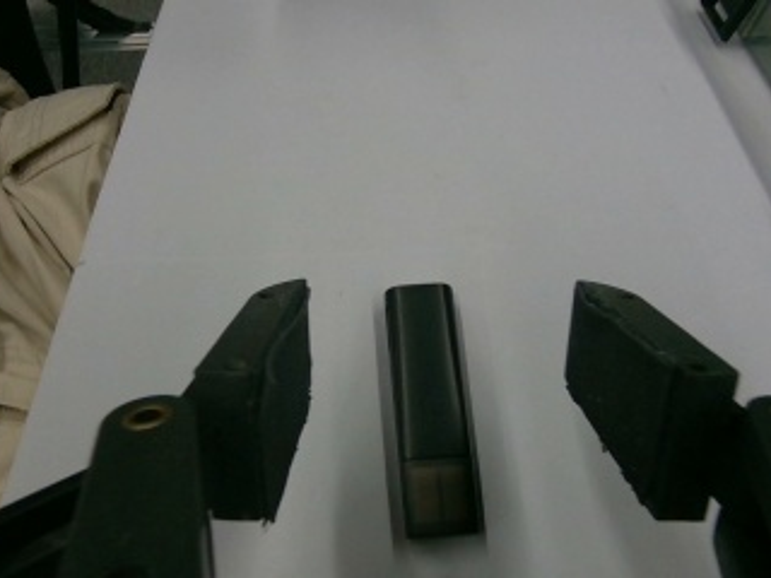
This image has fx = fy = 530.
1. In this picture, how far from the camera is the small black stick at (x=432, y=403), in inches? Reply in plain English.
In camera coordinates, the small black stick at (x=432, y=403) has a depth of 5 inches.
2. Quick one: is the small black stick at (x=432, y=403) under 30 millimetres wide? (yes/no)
yes
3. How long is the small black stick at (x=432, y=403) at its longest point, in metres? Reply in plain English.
At its longest, the small black stick at (x=432, y=403) measures roughly 0.06 metres.
